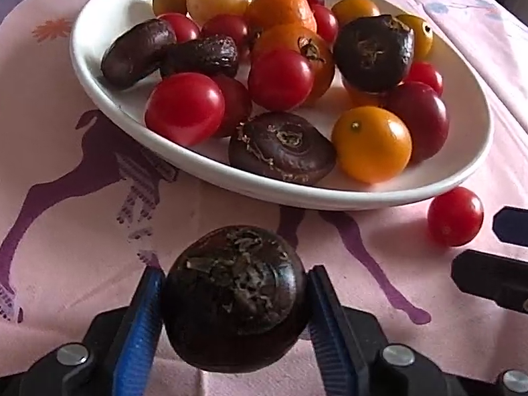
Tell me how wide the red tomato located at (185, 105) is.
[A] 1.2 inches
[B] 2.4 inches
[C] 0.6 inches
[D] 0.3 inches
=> A
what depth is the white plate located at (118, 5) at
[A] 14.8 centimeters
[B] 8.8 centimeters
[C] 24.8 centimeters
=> C
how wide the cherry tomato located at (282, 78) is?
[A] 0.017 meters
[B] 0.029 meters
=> B
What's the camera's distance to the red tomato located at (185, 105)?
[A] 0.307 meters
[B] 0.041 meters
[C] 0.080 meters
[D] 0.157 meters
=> D
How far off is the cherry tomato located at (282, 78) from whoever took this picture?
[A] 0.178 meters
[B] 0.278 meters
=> A
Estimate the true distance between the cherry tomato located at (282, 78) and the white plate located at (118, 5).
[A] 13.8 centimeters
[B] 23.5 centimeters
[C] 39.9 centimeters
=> A
